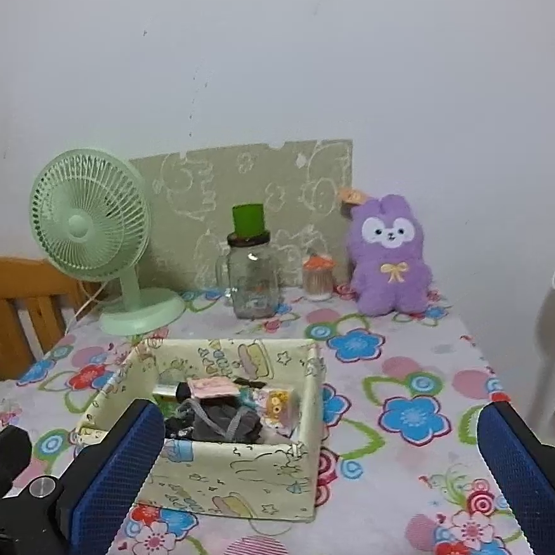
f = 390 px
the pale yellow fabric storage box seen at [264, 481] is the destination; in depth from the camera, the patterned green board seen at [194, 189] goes closer
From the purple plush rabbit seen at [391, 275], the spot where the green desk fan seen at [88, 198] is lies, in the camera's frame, 45.3 cm left, 11.0 cm up and 14.2 cm back.
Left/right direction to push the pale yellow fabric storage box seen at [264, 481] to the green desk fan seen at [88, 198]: left.
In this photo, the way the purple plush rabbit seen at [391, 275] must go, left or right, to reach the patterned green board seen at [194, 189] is left.
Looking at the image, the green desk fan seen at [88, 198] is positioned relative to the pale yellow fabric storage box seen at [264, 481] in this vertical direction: up.
